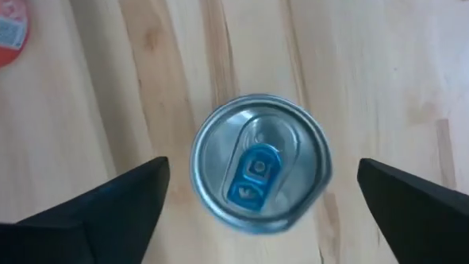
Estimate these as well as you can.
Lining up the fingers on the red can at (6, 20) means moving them 15.0 cm left and 6.1 cm up.
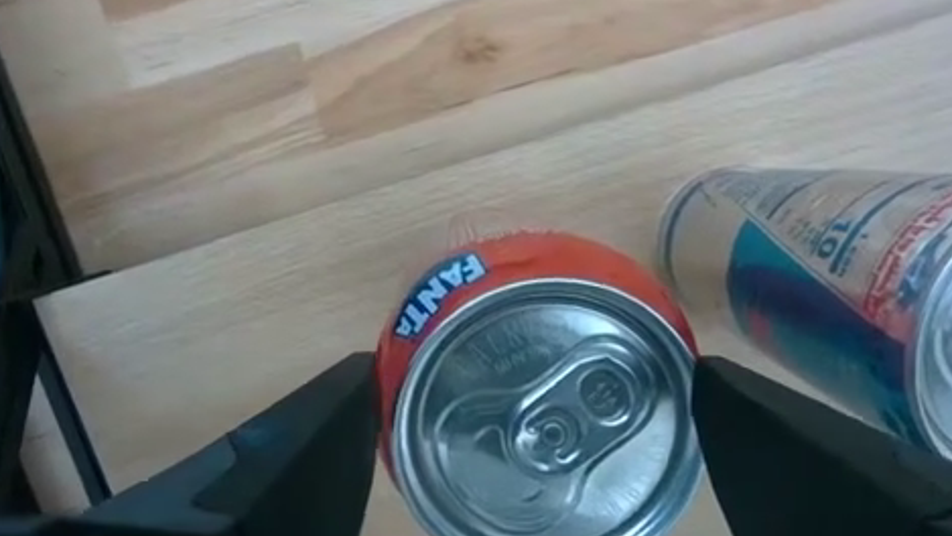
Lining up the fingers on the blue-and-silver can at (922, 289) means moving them 6.1 cm right and 1.7 cm up.
